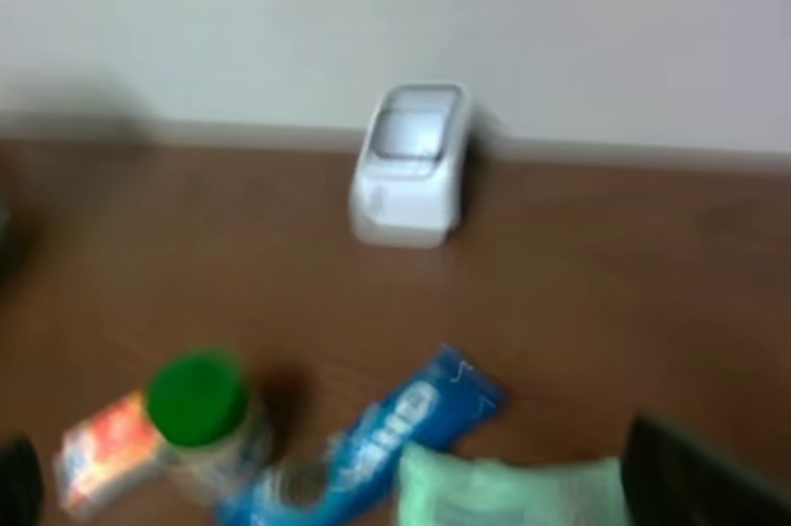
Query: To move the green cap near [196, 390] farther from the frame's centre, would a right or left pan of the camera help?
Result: Right.
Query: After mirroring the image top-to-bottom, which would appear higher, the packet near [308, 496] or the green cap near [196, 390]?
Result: The packet.
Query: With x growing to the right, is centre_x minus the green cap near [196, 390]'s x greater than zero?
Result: Yes.
